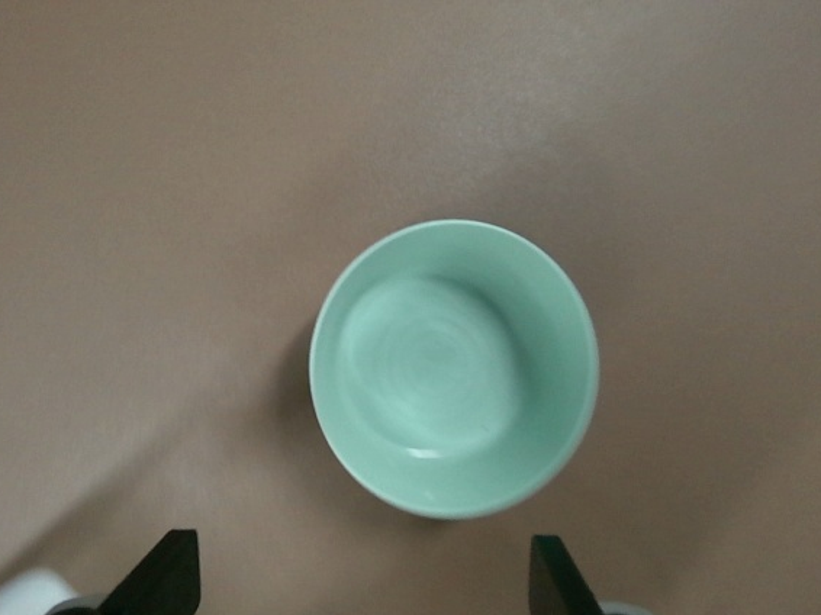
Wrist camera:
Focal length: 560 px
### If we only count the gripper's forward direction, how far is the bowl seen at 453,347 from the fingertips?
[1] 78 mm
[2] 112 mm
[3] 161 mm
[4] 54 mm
[2] 112 mm

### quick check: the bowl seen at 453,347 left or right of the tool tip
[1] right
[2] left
[1] right

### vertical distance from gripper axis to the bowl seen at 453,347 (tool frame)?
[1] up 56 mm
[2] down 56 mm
[1] up 56 mm

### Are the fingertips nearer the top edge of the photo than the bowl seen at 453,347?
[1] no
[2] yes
[1] no

